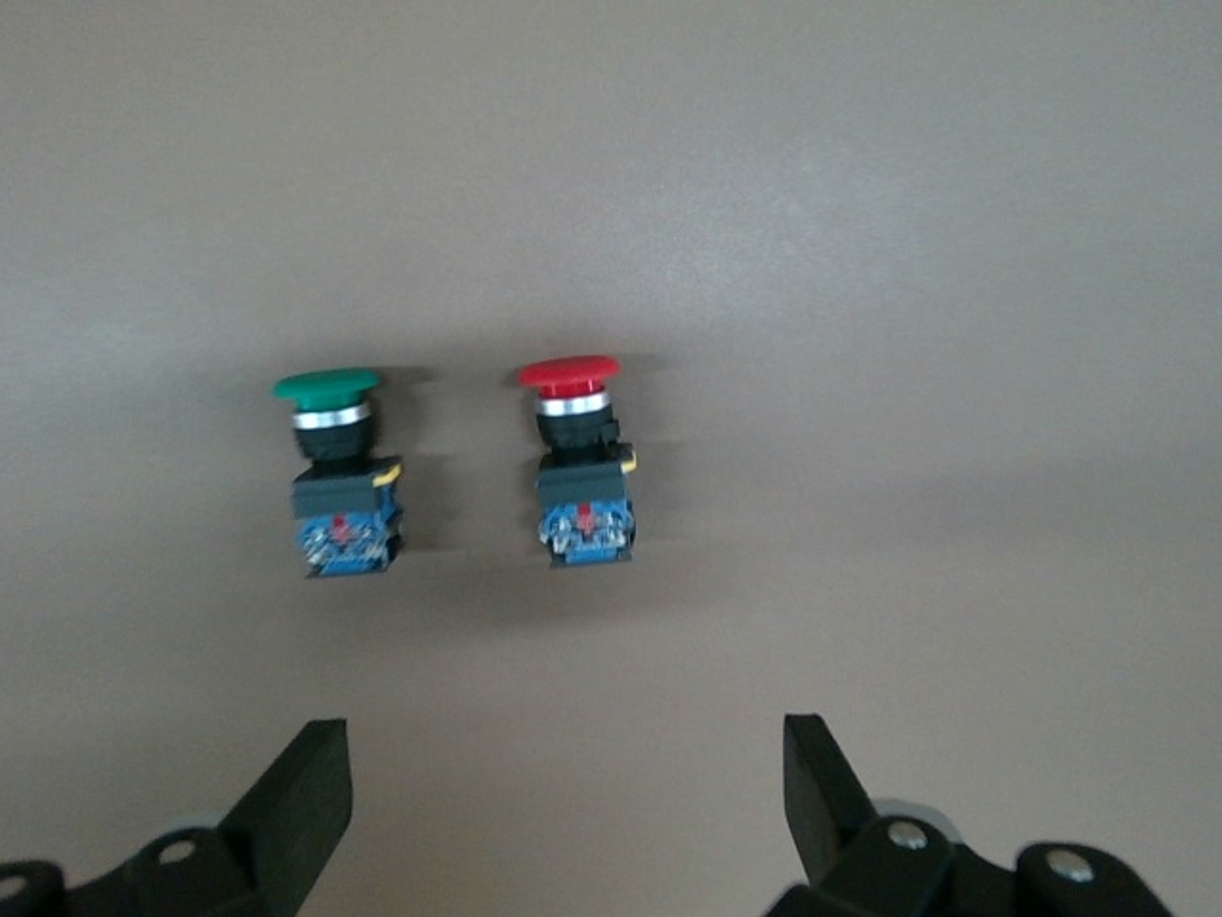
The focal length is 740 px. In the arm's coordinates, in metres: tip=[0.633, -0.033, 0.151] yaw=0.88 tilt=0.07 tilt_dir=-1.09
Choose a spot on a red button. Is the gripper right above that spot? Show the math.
Red button: pixel (579, 469)
Spot straight below the gripper: (594, 550)
Gap right in the picture ≈ -0.005 m
Gap up in the picture ≈ 0.033 m
Picture right, in the arm's axes = (cos(yaw), sin(yaw)) = (cos(0.88), sin(0.88)) = (0.637, 0.771)
Picture up, in the arm's axes = (-sin(yaw), cos(yaw)) = (-0.771, 0.637)
Move = gap right × picture right + gap up × picture up = -0.005 × (0.637, 0.771) + 0.033 × (-0.771, 0.637) = (-0.029, 0.017) m
Target = tip + move = (0.633, -0.033) + (-0.029, 0.017) = (0.604, -0.016) m
Length of the move = √((-0.029)² + 0.017²) = 0.034 m
Lined up (within 0.02 m)? 0.034 ≥ 0.02, so no
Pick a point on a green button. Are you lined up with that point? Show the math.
Green button: pixel (340, 480)
Spot straight below the gripper: (594, 550)
Gap right in the picture ≈ -0.099 m
Gap up in the picture ≈ 0.029 m
Picture right, in the arm's axes = (cos(yaw), sin(yaw)) = (cos(0.88), sin(0.88)) = (0.637, 0.771)
Picture up, in the arm's axes = (-sin(yaw), cos(yaw)) = (-0.771, 0.637)
Move = gap right × picture right + gap up × picture up = -0.099 × (0.637, 0.771) + 0.029 × (-0.771, 0.637) = (-0.085, -0.058) m
Target = tip + move = (0.633, -0.033) + (-0.085, -0.058) = (0.548, -0.091) m
Length of the move = √((-0.085)² + (-0.058)²) = 0.103 m
Lined up (within 0.02 m)? 0.103 ≥ 0.02, so no
